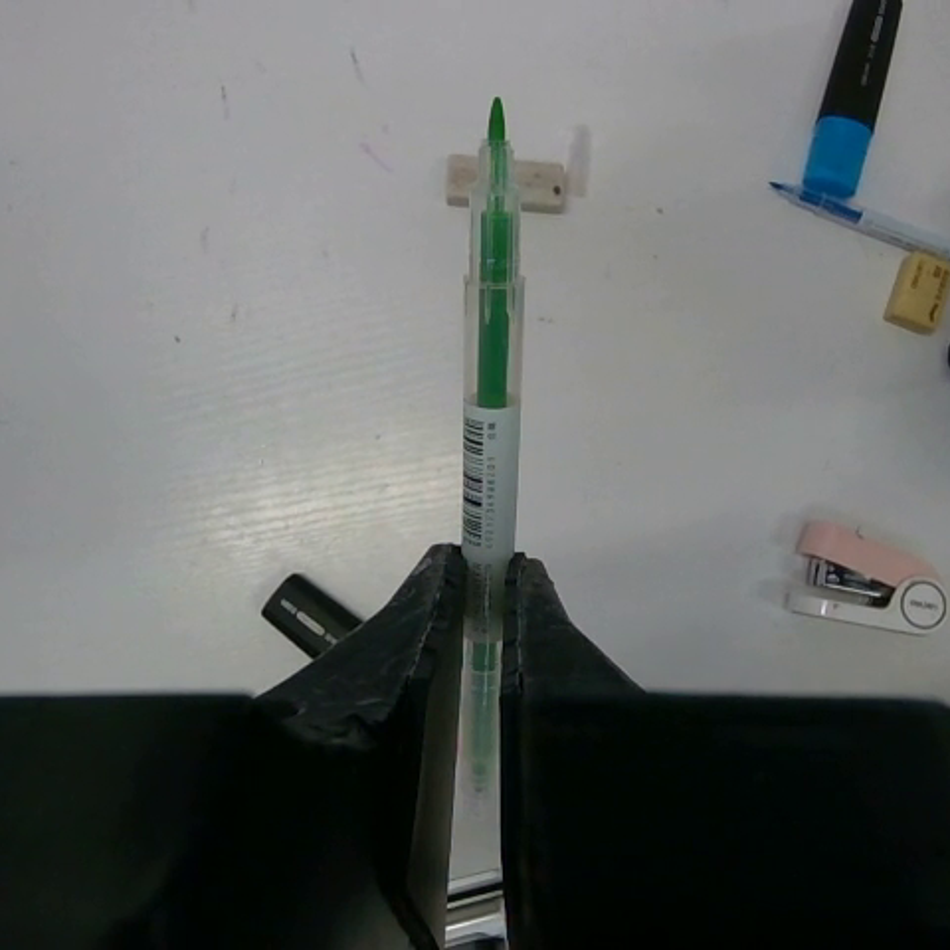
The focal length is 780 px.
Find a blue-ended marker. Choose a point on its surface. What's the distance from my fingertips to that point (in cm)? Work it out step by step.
Where the fingertips would meet: pixel (486, 569), depth ≈ 14.9 cm
Blue-ended marker: pixel (863, 58), depth ≈ 36.6 cm
Forward = object depth − fingertip depth = 36.6 − 14.9 = 21.7 cm
Right of the fingertips ≈ 17.0 cm
Down from the fingertips ≈ -21.8 cm
Straight-line distance = √(forward² + right² + down²) = √(21.7² + 17.0² + (-21.8)²) = 35.1 cm
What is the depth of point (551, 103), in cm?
37.1
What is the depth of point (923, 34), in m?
0.383
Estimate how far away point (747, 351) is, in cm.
36.7
